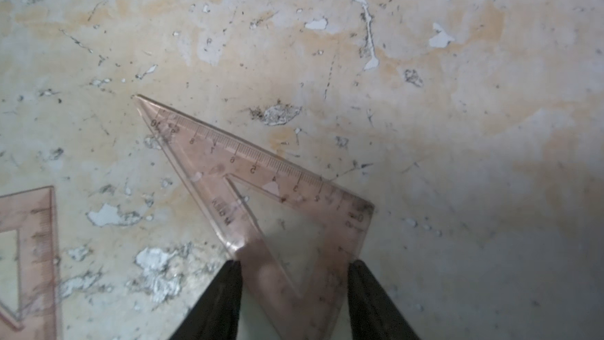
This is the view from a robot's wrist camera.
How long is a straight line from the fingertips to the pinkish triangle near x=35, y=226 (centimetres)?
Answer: 11.3 cm
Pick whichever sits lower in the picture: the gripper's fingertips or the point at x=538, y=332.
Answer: the point at x=538, y=332
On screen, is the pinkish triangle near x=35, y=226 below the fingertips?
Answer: no
